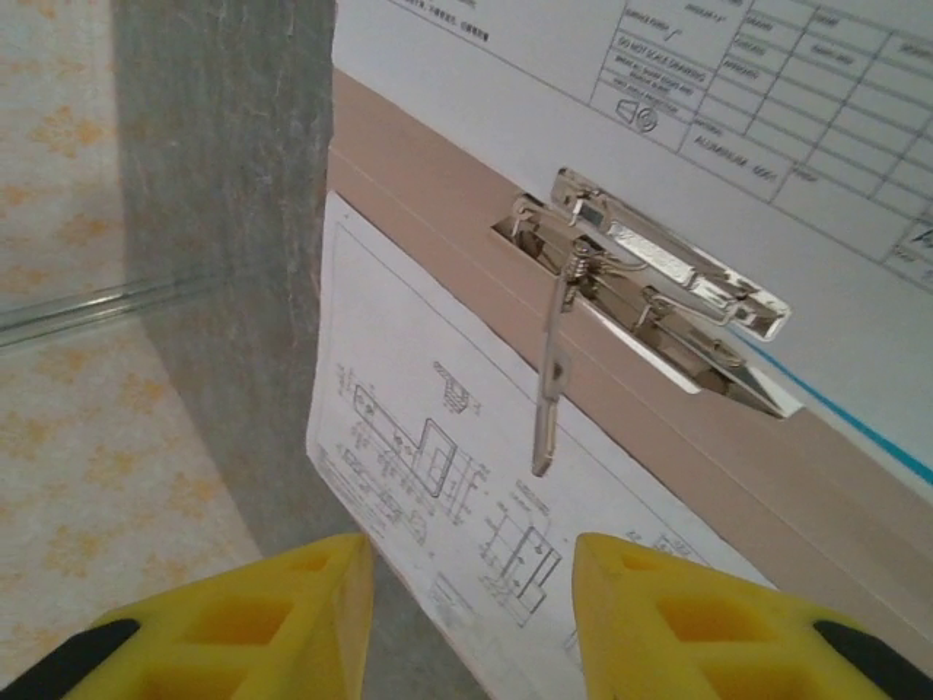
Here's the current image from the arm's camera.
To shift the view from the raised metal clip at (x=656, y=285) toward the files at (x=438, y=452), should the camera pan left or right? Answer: left
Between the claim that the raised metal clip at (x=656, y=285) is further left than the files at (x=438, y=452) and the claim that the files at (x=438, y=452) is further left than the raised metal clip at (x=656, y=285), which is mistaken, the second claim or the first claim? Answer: the first claim
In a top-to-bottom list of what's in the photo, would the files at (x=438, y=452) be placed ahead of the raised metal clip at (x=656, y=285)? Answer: no
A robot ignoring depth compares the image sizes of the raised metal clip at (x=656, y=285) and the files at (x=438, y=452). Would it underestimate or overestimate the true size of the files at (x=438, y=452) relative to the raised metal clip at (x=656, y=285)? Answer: underestimate
